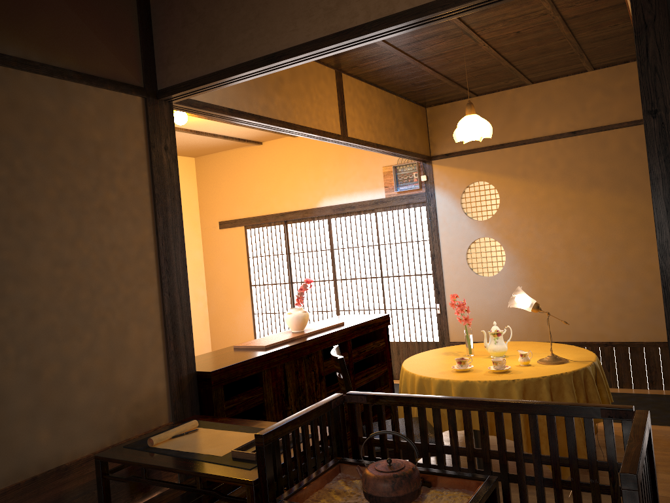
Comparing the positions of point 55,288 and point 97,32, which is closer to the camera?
point 55,288

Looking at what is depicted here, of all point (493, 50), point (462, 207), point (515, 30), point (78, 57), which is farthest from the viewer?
point (462, 207)

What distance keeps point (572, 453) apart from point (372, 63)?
138 inches

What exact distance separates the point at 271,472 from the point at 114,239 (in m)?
1.40

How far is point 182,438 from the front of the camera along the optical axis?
259cm

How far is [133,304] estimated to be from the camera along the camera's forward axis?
2.86 meters

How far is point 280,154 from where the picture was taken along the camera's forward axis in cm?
749

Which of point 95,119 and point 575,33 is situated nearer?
point 95,119

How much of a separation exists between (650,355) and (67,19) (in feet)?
17.6

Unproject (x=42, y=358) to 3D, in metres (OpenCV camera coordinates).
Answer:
(-1.23, 0.52, 2.43)

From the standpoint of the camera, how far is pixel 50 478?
240 cm

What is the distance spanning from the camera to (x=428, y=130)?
643 cm

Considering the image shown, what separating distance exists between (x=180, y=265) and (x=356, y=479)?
1.52 m

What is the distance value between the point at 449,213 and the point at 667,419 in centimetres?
280

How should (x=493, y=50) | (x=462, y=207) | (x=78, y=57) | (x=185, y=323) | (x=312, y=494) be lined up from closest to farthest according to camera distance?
(x=312, y=494)
(x=78, y=57)
(x=185, y=323)
(x=493, y=50)
(x=462, y=207)

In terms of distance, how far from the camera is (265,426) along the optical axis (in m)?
2.66

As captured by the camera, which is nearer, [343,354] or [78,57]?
[78,57]

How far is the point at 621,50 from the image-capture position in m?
5.02

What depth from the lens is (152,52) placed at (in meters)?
3.10

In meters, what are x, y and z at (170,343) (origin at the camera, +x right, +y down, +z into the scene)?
(-0.85, 0.56, 3.01)

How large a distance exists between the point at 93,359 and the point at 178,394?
1.79 ft

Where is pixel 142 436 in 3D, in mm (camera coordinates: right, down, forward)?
(-895, 937, 2695)

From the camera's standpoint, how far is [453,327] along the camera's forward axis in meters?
6.34
